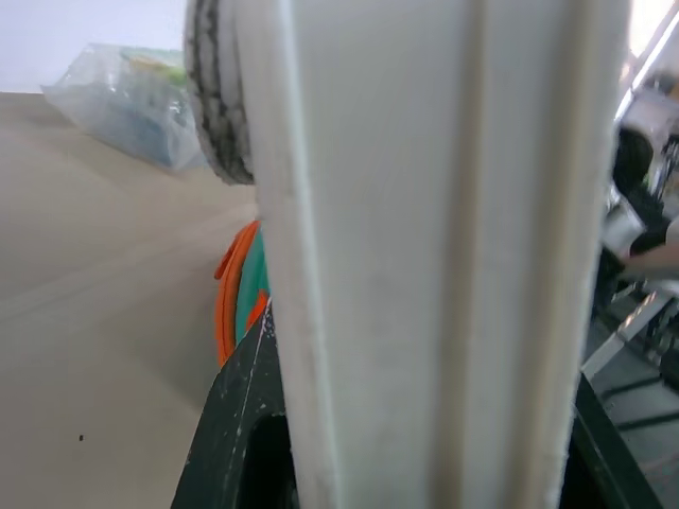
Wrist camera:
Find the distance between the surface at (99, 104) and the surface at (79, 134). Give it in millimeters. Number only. 65
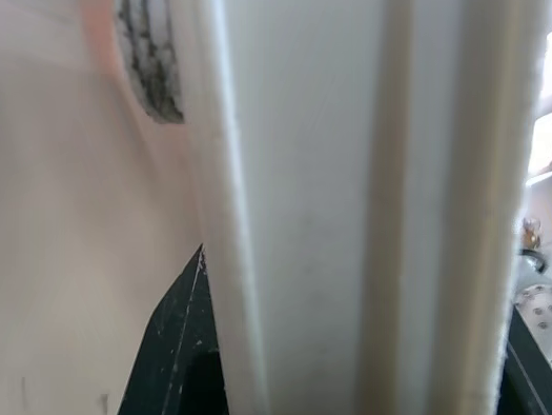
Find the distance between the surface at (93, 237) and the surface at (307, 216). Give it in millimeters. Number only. 185
